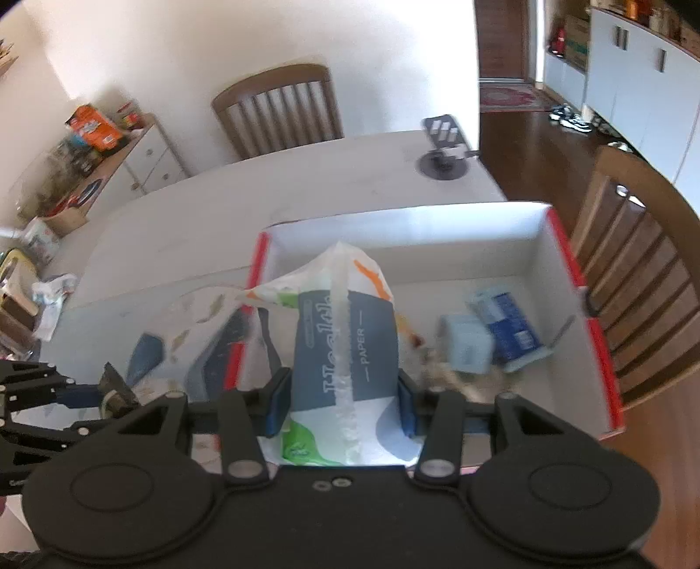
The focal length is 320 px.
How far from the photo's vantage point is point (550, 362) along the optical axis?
0.876 ft

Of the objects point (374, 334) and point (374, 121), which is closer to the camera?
point (374, 334)

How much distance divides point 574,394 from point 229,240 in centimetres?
48.7

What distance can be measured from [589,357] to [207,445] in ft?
1.213

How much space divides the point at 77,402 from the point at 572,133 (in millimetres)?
2645

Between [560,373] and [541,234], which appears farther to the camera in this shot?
[541,234]

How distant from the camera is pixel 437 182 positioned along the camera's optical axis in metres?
0.454

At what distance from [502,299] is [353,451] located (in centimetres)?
27.0

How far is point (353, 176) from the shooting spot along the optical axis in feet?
1.641

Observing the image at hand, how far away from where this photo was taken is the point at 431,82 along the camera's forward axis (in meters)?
1.003

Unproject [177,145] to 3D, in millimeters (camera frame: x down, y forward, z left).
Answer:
(-665, 1170, 714)

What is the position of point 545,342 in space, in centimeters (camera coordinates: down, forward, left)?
(4.3, 28.0, -20.4)

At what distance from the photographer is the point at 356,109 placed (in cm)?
111.0

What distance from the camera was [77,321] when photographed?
481mm

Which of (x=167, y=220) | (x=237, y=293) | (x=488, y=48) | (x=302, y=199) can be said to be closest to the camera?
(x=237, y=293)

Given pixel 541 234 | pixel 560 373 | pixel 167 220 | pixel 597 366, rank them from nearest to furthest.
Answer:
pixel 597 366, pixel 560 373, pixel 541 234, pixel 167 220

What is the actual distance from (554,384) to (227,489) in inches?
12.04

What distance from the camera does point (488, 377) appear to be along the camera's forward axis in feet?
0.817

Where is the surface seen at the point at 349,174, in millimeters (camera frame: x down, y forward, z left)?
(-203, 506, -11)

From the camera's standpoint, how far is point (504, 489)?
47 mm

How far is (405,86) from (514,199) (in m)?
0.786

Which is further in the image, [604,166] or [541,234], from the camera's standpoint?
[604,166]

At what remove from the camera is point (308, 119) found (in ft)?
3.624
